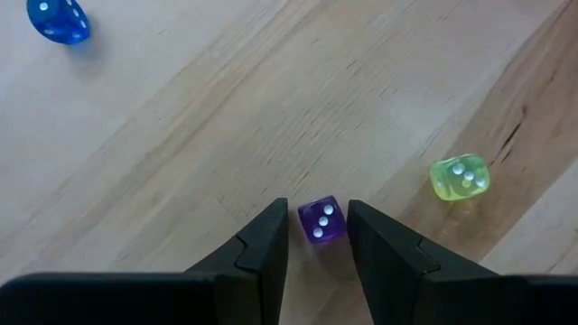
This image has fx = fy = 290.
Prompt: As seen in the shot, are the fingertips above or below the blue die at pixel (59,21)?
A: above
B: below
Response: B

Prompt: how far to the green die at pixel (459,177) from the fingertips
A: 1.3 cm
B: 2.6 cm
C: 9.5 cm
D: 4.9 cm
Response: D

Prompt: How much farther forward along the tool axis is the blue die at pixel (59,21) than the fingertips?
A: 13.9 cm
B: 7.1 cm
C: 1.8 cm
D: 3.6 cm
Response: C

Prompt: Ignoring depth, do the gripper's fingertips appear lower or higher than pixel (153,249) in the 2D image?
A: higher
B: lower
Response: A

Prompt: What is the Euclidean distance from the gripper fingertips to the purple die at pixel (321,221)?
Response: 1.1 cm.

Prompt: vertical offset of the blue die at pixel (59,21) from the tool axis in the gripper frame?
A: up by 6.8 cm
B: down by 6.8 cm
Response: A

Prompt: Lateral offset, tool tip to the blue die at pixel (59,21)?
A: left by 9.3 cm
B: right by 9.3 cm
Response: A

